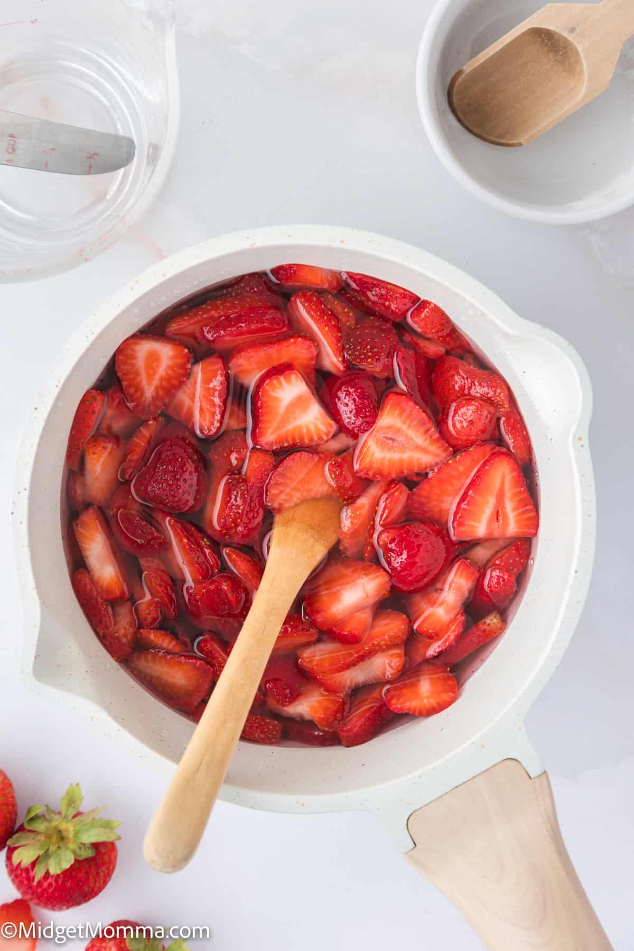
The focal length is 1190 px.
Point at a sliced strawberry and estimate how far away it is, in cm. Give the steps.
Pixel: (354, 652)
Edge pixels: (300, 669), (409, 623)
Apparent size = √((409 - 300)² + (669 - 623)²) = 118 px
Physical size ≈ 4.1 cm
Depth = focal length · physical size / apparent size = 1190 · 4.1 / 118 = 41.3 cm
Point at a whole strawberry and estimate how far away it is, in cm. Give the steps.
Pixel: (62, 854)
Edge pixels: (26, 898), (99, 809)
Apparent size = √((99 - 26)² + (898 - 809)²) = 115 px
Physical size ≈ 4.2 cm
Depth = focal length · physical size / apparent size = 1190 · 4.2 / 115 = 43.5 cm
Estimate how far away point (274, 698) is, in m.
0.410
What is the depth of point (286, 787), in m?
0.372
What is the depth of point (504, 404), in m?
0.396
